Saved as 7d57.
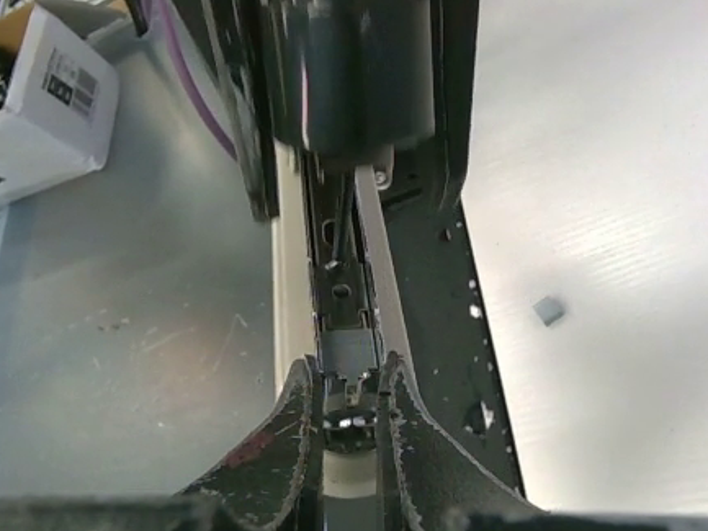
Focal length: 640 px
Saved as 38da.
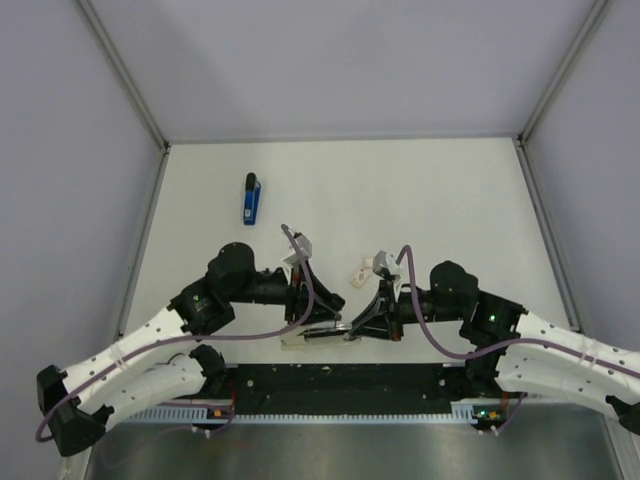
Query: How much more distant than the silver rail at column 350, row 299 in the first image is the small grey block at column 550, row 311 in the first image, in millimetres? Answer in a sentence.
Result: Depth difference is 210 mm.
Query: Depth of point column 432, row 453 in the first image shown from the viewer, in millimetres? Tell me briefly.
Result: About 89 mm.
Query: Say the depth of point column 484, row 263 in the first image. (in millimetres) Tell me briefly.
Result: Looks like 390 mm.
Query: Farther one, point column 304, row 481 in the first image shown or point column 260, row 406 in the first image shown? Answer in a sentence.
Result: Point column 260, row 406 in the first image shown is the farther one.
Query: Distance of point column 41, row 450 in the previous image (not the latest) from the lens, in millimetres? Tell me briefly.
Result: Estimated at 498 mm.
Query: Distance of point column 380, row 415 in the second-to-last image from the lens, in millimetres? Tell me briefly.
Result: Somewhere near 105 mm.
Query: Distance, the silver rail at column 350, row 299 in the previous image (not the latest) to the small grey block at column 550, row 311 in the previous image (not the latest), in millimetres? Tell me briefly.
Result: Estimated: 238 mm.
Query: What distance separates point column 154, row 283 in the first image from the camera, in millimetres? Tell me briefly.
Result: About 521 mm from the camera.
